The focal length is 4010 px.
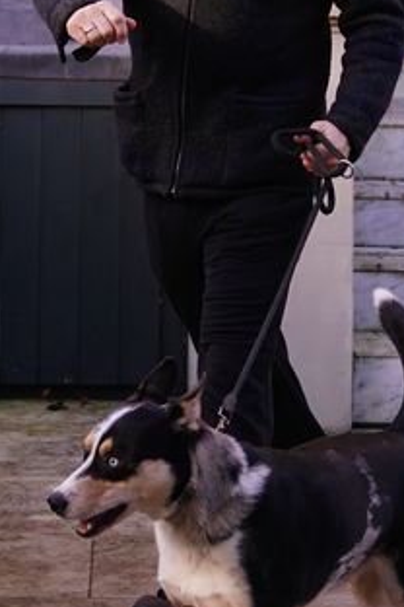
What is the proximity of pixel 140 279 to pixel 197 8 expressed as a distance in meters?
4.66

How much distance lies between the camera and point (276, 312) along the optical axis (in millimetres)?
9182

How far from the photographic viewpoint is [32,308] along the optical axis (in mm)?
13773

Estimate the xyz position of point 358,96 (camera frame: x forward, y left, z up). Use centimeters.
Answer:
(910, -35, 47)

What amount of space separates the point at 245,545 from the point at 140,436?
381 mm

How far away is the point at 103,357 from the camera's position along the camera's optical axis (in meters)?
13.8

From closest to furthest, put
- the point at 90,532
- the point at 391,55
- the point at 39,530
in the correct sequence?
the point at 90,532, the point at 391,55, the point at 39,530

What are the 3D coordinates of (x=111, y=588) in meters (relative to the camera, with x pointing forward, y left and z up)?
(10.55, 0.24, -0.75)

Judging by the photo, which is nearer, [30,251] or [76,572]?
[76,572]

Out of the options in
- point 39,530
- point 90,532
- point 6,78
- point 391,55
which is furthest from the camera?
point 6,78

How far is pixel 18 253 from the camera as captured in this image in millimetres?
13744

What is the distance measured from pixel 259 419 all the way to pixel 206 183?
1.85 feet

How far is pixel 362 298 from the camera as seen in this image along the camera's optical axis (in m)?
13.7

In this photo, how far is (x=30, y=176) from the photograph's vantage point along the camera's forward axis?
1370 centimetres

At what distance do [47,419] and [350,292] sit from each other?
1.14m

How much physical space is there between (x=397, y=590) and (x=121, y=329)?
16.7 ft

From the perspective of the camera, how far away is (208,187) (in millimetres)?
9183

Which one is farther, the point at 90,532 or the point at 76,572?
the point at 76,572

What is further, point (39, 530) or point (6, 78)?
point (6, 78)

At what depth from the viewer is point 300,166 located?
9.20 m

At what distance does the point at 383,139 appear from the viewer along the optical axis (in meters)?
14.6

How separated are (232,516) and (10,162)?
5796 mm

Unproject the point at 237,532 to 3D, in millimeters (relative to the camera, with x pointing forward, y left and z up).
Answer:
(7994, -71, -454)
